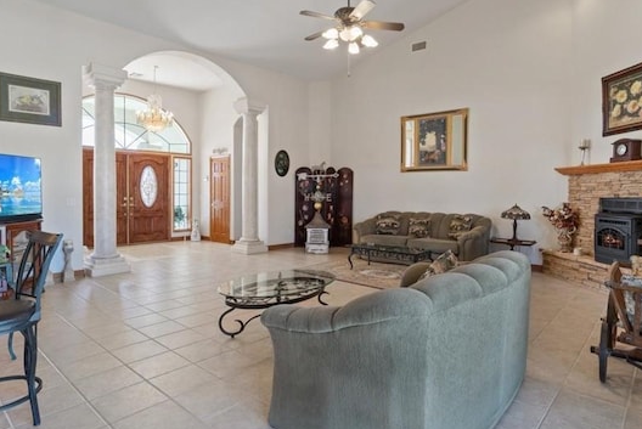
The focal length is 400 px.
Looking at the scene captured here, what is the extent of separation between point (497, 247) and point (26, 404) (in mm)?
6658

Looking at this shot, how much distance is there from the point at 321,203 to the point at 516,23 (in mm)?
5063

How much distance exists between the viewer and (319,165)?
921cm

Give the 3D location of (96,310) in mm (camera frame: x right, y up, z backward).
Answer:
(-2401, -1024, -4372)

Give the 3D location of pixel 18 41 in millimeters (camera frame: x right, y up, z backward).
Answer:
(-3933, 2253, -5191)

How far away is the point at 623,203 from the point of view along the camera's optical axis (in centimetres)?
520

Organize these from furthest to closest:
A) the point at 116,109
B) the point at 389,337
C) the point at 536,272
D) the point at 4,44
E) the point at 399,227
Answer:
the point at 116,109, the point at 399,227, the point at 536,272, the point at 4,44, the point at 389,337

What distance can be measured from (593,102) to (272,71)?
591 cm

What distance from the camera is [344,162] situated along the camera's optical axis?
908 cm

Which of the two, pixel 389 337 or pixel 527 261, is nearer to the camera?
pixel 389 337

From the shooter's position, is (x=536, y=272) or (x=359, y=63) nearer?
(x=536, y=272)

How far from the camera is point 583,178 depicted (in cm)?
588

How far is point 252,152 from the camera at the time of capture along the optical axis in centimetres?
833

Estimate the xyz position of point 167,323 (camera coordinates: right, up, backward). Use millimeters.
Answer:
(-1484, -1053, -3935)

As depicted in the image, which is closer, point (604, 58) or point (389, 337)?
point (389, 337)

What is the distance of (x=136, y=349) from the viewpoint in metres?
3.33

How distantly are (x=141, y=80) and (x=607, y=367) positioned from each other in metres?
10.1

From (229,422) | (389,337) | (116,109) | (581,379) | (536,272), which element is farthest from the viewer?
(116,109)

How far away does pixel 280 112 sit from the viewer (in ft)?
28.5

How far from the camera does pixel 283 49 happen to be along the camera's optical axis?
754 centimetres

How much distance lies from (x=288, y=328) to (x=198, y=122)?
9.68m

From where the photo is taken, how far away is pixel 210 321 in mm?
3994

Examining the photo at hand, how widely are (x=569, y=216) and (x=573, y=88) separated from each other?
2.00 metres
